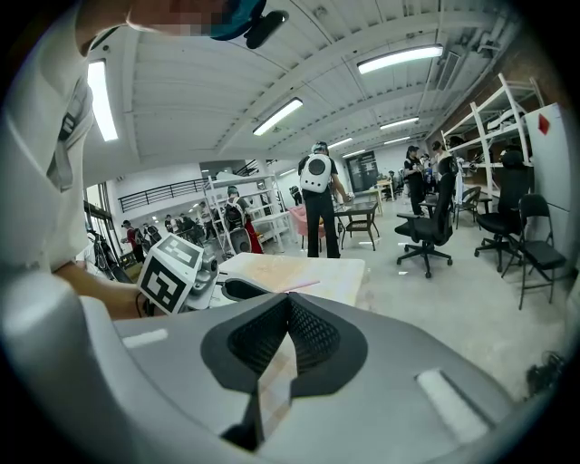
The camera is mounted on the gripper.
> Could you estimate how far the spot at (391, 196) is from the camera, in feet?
about 16.5 ft
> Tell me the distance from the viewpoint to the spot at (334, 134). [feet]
about 14.4 ft
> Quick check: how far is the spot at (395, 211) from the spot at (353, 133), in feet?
about 11.0 ft
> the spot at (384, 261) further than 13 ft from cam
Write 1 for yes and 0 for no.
0
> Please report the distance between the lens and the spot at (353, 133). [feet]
about 14.3 ft
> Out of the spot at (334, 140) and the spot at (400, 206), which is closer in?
the spot at (400, 206)
